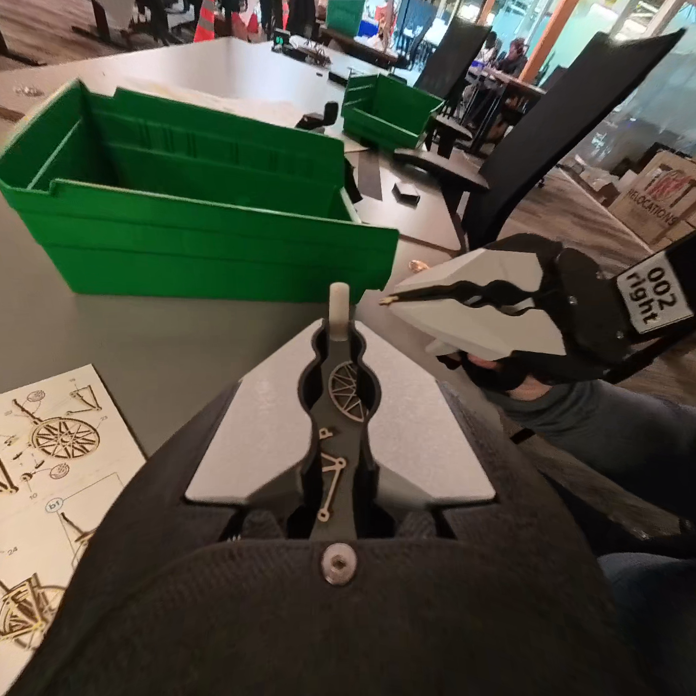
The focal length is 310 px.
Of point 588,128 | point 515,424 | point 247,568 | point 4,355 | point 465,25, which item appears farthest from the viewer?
point 465,25

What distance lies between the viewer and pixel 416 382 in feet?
0.316

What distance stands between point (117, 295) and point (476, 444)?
314mm

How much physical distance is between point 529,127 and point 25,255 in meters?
1.228

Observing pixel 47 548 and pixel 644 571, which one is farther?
pixel 644 571

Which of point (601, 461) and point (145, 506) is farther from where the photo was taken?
point (601, 461)

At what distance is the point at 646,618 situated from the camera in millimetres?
231

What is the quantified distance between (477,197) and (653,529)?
1.288 metres

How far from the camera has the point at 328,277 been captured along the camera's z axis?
1.009ft

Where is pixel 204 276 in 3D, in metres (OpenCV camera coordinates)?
(-0.128, -0.063, 0.273)

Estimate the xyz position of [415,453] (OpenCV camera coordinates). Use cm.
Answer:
(1.6, 2.5, 7.3)

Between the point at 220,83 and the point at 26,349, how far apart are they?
33.94 inches

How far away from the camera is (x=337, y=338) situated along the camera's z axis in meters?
0.151

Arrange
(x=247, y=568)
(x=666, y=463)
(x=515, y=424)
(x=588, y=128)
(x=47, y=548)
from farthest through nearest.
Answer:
(x=515, y=424)
(x=588, y=128)
(x=666, y=463)
(x=47, y=548)
(x=247, y=568)

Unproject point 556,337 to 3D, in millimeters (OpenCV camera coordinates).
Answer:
(113, -5, 169)

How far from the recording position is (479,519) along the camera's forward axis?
2.37 inches

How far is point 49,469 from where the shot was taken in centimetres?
17.5

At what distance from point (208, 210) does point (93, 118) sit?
23.1cm

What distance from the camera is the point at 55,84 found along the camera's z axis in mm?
494

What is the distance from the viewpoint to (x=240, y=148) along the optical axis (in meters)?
0.372

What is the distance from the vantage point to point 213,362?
0.833 feet

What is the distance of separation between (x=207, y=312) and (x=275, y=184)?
223 millimetres
